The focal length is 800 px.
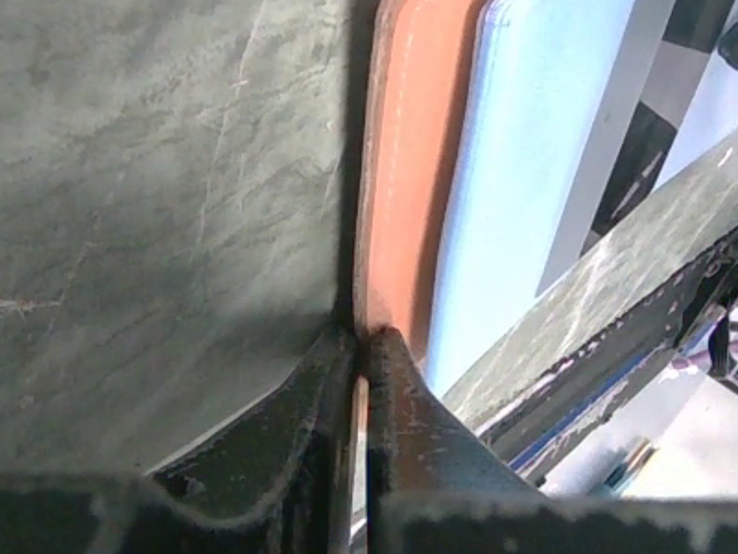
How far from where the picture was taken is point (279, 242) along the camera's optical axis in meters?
0.12

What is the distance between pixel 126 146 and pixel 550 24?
0.07 meters

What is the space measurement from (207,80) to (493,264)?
3.21 inches

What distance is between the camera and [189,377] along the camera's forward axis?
0.407ft

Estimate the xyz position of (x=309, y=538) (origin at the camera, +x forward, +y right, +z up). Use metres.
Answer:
(0.074, -0.005, -0.024)

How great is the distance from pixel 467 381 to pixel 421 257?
9.5 centimetres

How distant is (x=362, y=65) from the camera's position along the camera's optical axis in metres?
0.11

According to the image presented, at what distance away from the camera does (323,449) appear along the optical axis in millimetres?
92

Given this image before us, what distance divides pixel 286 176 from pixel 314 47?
0.02 meters

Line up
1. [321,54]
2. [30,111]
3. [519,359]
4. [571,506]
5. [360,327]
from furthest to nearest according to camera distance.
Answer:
[519,359] → [360,327] → [321,54] → [30,111] → [571,506]

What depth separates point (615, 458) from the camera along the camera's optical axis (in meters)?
0.67

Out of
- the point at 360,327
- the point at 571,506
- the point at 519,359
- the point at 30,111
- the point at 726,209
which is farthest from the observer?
the point at 726,209

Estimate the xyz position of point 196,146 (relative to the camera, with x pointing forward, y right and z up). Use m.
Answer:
(0.094, -0.020, 0.015)

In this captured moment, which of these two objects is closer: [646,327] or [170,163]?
[170,163]

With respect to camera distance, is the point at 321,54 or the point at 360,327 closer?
the point at 321,54

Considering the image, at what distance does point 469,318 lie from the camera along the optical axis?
0.542ft

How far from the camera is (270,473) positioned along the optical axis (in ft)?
0.27

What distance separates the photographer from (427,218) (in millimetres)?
134

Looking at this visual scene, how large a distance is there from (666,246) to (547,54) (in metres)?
0.22

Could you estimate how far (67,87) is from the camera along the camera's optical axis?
7.7cm

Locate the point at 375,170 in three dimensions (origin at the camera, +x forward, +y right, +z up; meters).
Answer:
(0.117, 0.001, 0.016)

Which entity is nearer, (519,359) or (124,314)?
(124,314)
